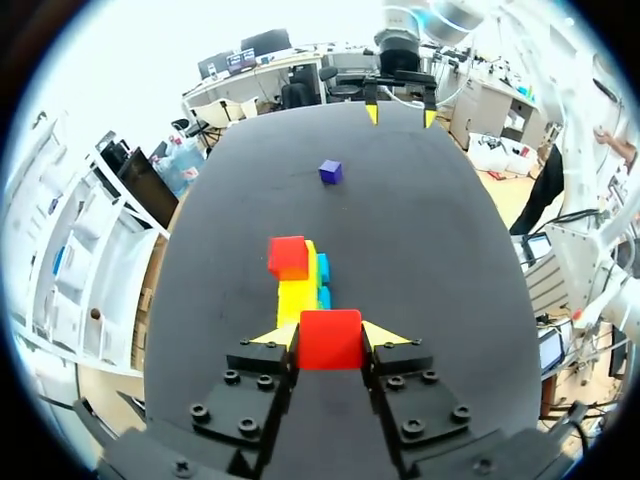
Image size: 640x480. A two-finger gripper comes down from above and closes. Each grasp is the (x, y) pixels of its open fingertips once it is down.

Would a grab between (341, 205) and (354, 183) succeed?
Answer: No

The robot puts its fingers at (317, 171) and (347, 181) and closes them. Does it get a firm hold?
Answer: Yes

